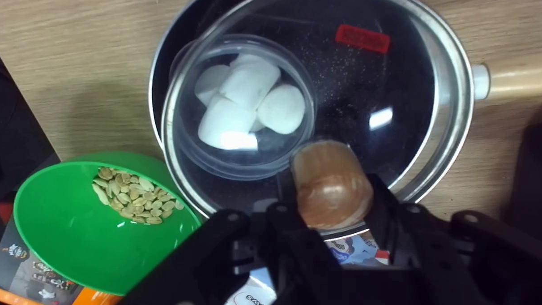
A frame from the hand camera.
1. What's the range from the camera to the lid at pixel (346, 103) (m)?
About 0.199 metres.
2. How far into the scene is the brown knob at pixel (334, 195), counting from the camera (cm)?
Roughly 14.8 centimetres from the viewpoint.
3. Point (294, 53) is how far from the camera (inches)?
Point (294, 53) sits about 7.3 inches away.
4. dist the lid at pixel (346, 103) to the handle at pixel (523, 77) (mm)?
They're about 100 millimetres apart.
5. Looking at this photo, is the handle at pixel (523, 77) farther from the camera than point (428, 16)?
Yes
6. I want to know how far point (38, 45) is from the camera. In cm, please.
Maybe 25.1 centimetres.
